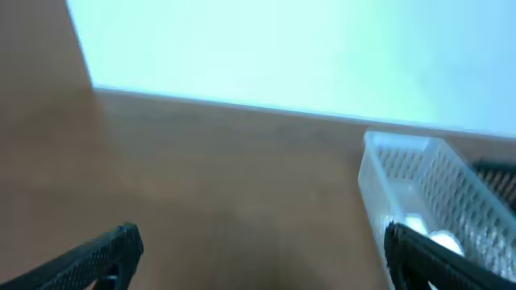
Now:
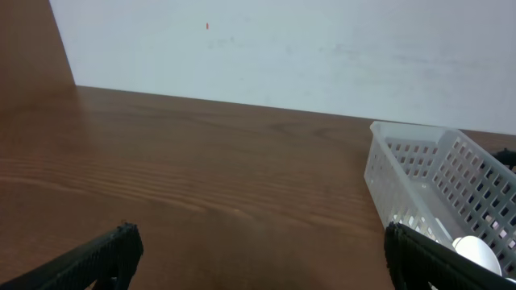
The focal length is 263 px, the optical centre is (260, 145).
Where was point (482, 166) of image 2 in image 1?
[459, 174]
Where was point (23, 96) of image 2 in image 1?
[48, 98]
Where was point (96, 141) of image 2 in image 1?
[117, 143]
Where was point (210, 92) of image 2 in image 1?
[218, 94]
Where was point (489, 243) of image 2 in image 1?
[460, 241]
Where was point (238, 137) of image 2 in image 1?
[244, 139]
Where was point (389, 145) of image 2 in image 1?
[380, 152]
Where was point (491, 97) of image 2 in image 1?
[481, 103]
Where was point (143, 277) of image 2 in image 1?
[168, 265]
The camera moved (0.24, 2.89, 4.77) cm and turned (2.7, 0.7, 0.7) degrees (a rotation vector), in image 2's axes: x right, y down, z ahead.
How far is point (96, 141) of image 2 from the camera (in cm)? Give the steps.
In image 1: (117, 143)
Lens distortion: small
Without the rotation = (117, 143) rotated by (-2.7, -0.7, -0.7) degrees = (113, 157)
Parallax in x = 113 − 96 = 17 px
Pixels from centre = 113 − 260 = -147 px
Depth = (focal length × move right − pixels from centre × move ahead) / parallax = (263 × 0.24 − (-147) × 4.77) / 17 = (63.12 − (-701.19)) / 17 = 764.31 / 17 = 45.0 cm
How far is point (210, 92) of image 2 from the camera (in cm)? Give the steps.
In image 1: (218, 94)
Lens distortion: small
Without the rotation = (218, 94) rotated by (-2.7, -0.7, -0.7) degrees = (215, 107)
Parallax in y = 107 − 92 = 15 px
Pixels from centre = 107 − 145 = -38 px
Depth = (focal length × move down − pixels from centre × move ahead) / parallax = (263 × 2.89 − (-38) × 4.77) / 15 = (760.07 − (-181.26)) / 15 = 941.33 / 15 = 62.8 cm
